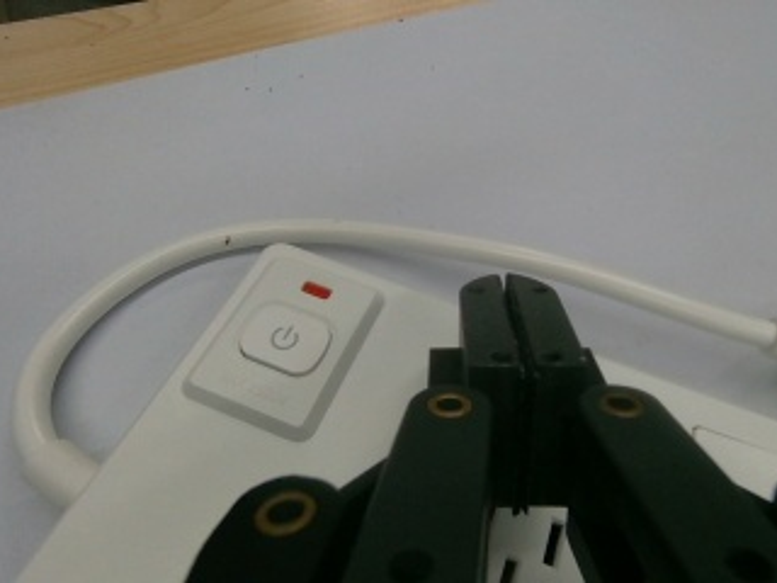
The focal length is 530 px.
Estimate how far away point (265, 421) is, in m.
0.103
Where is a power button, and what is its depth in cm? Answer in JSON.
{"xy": [287, 336], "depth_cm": 11.2}
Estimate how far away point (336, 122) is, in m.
0.193
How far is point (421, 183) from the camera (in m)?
0.180
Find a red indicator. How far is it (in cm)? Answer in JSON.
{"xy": [312, 287], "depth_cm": 12.0}
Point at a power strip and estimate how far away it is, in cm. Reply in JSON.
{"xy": [280, 404], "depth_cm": 10.4}
